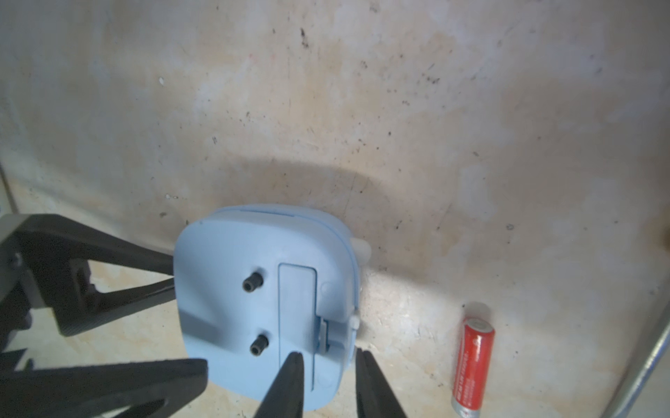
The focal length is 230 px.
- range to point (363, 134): 4.5 in
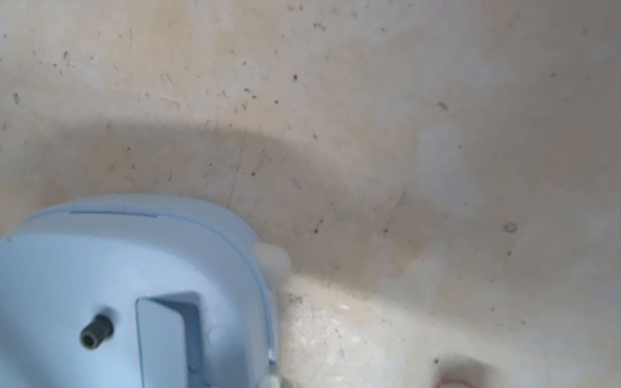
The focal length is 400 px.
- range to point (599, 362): 5.2 in
